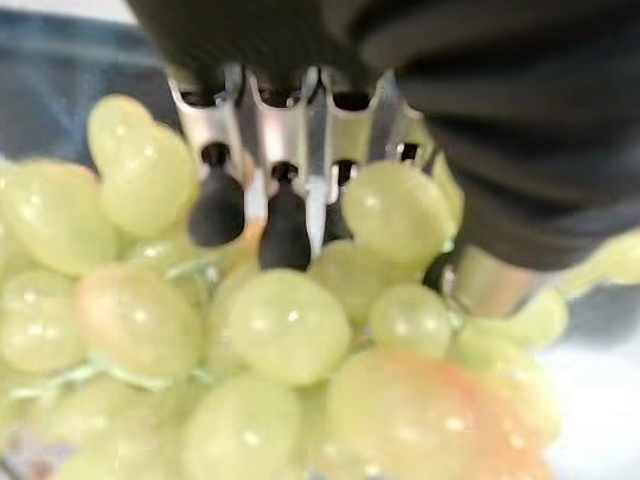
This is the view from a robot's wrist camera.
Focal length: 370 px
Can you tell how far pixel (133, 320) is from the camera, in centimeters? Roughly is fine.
9 cm.
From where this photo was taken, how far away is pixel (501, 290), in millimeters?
86 mm.
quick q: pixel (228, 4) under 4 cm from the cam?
No.
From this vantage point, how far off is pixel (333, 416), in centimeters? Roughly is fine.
8 cm.
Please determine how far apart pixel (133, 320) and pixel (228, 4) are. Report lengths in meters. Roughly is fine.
0.07 m.
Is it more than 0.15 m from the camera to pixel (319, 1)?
No.
